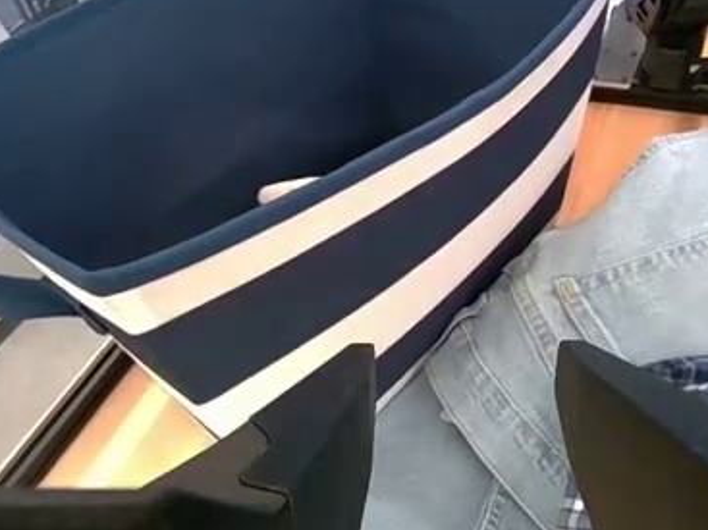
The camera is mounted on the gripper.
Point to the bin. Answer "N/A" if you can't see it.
(255, 166)
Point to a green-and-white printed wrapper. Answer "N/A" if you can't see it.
N/A
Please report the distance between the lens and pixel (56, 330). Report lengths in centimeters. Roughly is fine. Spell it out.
One hundred ninety-six centimetres.
